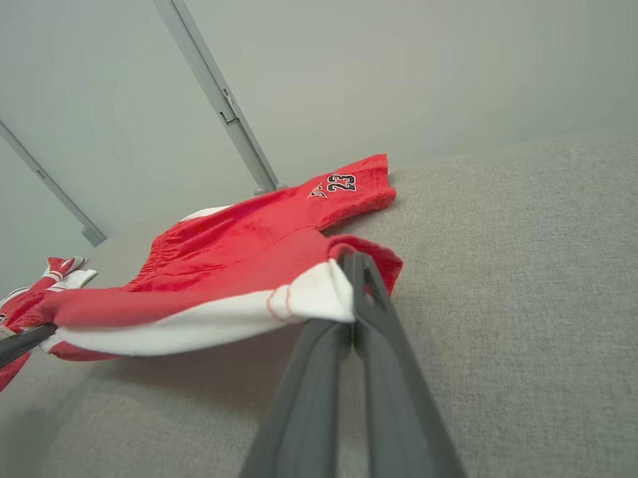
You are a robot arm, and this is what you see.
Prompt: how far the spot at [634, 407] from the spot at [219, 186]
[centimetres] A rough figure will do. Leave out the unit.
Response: 94

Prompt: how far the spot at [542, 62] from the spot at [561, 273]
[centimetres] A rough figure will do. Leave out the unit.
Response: 46

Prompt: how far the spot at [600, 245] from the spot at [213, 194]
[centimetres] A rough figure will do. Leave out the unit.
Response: 92

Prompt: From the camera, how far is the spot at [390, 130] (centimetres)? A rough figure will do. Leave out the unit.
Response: 65

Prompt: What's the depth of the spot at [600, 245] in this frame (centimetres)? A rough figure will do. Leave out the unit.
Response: 19

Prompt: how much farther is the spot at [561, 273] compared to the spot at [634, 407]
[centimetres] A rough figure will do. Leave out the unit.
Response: 6

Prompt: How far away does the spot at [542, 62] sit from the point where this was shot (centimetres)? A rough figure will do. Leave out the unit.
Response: 47

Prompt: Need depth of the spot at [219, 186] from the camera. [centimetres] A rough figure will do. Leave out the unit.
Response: 94

